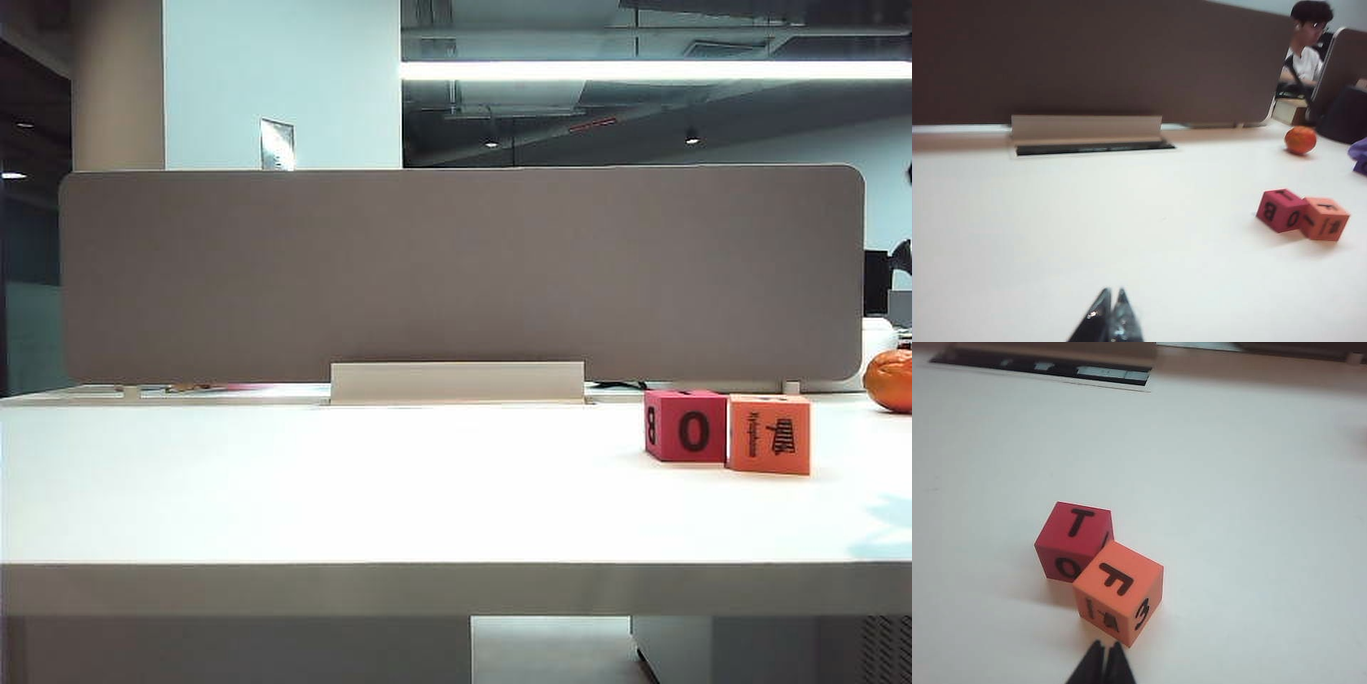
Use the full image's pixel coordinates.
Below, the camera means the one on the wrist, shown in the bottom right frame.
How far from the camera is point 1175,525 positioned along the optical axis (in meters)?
0.38

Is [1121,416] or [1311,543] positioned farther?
[1121,416]

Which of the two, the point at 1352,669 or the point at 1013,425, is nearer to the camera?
the point at 1352,669

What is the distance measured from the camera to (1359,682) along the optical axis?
0.28m

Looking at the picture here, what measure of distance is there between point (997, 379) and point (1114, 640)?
1.525 feet

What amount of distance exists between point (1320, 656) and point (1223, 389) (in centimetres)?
39.7

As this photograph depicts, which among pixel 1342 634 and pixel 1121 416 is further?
pixel 1121 416

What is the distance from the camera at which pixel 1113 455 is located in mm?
453

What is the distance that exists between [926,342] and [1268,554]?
699 mm

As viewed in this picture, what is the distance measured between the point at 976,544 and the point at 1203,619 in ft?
0.74

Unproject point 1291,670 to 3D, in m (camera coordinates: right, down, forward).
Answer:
(0.115, 0.119, 0.281)

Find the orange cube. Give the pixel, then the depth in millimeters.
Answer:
(1118,593), 270 millimeters

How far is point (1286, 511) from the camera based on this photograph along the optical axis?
388mm

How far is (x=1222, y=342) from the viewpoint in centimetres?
65.9

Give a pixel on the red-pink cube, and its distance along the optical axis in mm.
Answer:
(1071, 540), 303 mm

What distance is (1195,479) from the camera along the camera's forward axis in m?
0.42

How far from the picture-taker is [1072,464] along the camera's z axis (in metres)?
0.44

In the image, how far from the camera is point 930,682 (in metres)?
0.28

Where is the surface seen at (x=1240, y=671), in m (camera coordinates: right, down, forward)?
(0.076, 0.120, 0.281)
